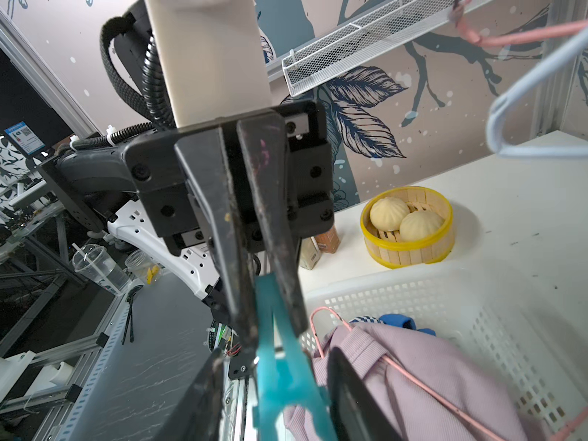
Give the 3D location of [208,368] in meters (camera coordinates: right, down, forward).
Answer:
(-0.029, 0.045, 0.080)

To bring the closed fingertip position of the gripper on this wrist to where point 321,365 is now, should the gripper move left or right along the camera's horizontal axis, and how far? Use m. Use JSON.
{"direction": "right", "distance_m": 0.042}

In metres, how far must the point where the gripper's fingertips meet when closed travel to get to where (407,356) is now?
0.253

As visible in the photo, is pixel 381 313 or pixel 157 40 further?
pixel 381 313

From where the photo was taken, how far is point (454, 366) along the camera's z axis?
0.896ft

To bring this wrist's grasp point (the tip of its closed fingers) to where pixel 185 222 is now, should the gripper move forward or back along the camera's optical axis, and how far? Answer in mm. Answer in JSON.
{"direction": "forward", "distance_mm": 43}

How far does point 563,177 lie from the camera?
1.696 feet

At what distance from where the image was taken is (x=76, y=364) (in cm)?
63.6

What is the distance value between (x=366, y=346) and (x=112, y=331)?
74.3cm

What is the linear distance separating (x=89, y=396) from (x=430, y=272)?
76.1 centimetres

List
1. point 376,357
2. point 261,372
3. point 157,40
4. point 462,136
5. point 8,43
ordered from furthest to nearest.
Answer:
point 462,136
point 8,43
point 376,357
point 157,40
point 261,372

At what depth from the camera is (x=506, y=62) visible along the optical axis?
0.583 metres

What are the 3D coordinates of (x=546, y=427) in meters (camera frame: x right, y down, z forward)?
(0.227, 0.175, 0.247)

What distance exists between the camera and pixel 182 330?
586 mm

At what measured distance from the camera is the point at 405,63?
1.866 ft

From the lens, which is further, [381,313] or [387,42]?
[387,42]

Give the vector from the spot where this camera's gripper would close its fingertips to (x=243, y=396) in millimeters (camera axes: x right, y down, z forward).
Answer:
(-82, 239, 336)

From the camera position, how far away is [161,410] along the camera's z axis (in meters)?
0.462

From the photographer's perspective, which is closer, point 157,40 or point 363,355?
point 157,40

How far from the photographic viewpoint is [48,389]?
0.584 m

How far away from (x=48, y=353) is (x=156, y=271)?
1.224ft

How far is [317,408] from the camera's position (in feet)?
0.235

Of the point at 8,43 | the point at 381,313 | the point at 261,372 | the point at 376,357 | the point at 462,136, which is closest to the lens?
the point at 261,372

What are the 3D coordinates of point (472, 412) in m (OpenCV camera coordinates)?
(0.161, 0.163, 0.242)

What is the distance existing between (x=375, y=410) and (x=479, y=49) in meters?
0.737

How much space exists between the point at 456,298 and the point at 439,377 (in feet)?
0.389

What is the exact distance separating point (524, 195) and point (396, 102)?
0.311 meters
